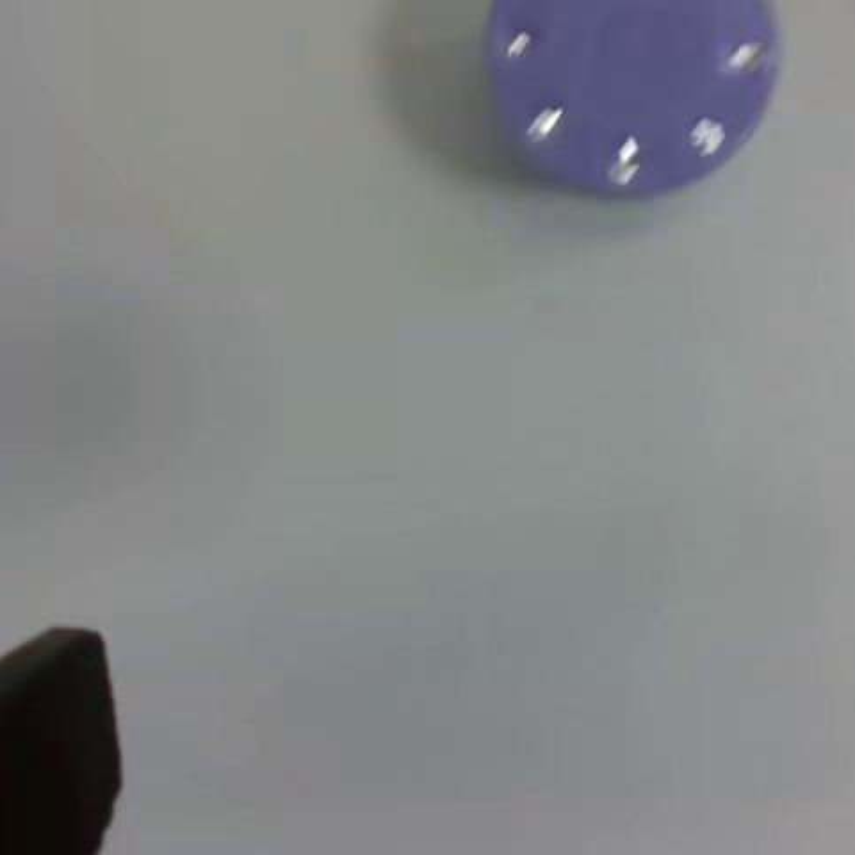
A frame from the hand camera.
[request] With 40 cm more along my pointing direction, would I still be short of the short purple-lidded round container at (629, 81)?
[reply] nope
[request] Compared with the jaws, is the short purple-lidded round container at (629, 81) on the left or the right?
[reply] For the short purple-lidded round container at (629, 81), it's right.
